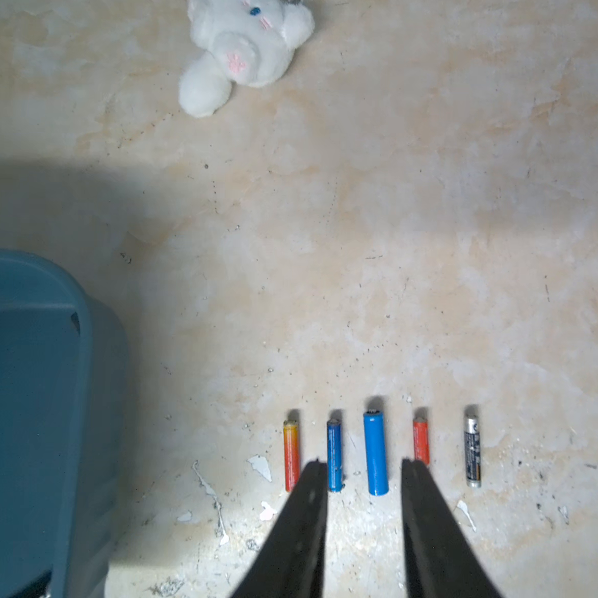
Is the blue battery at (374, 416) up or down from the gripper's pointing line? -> Down.
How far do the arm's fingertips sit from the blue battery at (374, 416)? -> Roughly 5.5 in.
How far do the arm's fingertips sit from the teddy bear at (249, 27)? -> Roughly 10.5 in.
